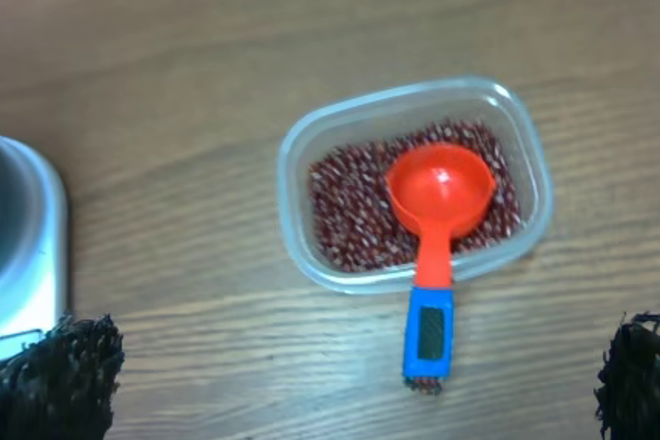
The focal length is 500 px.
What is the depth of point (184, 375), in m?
0.343
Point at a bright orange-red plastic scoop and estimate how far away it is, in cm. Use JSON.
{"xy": [438, 176], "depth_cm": 33.6}
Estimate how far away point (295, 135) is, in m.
0.311
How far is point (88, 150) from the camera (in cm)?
40.9
